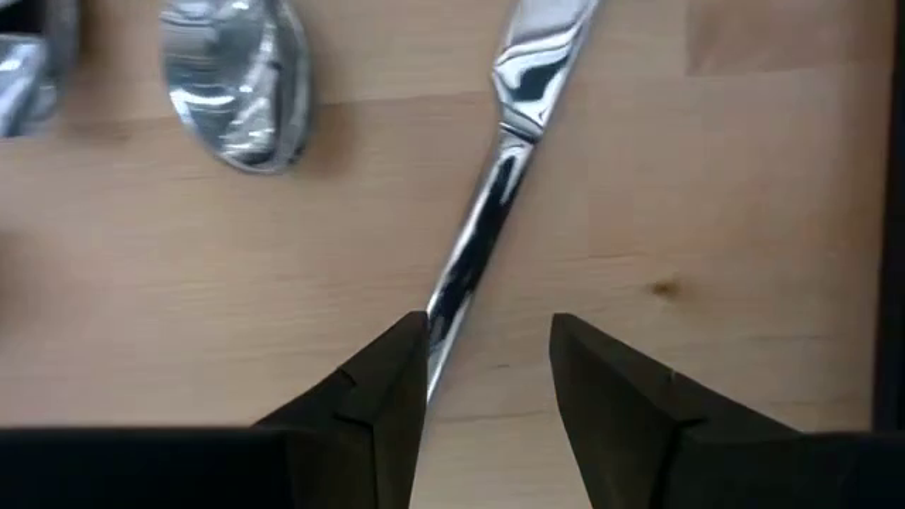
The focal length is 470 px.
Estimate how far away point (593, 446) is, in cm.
8.3
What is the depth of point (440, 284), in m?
0.13
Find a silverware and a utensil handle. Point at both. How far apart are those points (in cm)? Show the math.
Silverware: at (236, 57), depth ~ 11.4 cm
Utensil handle: at (511, 157), depth ~ 12.8 cm
Gap across the image ~ 7.3 cm
Depth gap = 12.8 - 11.4 = 1.4 cm
Straight-line distance = sqrt(gap across the image**2 + depth gap**2) = sqrt(7.3**2 + 1.4**2) = 7.4 cm
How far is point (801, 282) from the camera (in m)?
0.13
